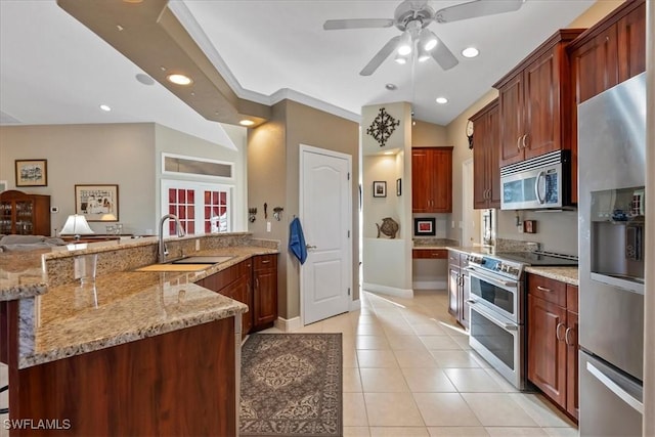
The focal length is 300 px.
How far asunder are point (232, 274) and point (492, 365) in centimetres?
242

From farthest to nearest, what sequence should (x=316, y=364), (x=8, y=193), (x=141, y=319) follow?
(x=8, y=193), (x=316, y=364), (x=141, y=319)

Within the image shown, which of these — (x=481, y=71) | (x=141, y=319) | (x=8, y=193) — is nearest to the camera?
(x=141, y=319)

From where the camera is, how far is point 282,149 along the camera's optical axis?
3426mm

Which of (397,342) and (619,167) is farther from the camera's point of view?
(397,342)

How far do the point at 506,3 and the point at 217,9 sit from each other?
239 cm

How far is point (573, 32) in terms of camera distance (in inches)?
81.4

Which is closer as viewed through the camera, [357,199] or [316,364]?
[316,364]

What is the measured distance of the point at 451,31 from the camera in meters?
2.90

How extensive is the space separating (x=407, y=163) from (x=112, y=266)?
13.4 ft

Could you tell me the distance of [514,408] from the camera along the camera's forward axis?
200cm

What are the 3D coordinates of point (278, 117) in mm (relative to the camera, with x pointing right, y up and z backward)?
(-572, 1192, -3486)

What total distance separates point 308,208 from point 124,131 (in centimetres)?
513

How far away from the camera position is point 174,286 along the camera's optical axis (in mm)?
1531

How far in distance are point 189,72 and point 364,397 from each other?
114 inches

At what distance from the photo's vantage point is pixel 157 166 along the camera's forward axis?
618cm

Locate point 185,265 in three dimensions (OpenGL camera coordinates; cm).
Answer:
(-114, -38, -238)

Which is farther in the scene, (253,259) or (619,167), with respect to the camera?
(253,259)

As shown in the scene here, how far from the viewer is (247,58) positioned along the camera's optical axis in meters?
3.67

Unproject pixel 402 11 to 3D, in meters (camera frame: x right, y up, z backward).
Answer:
(0.56, 1.53, -2.19)

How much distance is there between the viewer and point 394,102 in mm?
4785

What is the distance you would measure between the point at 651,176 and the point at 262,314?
3236 mm

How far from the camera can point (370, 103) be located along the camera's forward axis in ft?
16.1
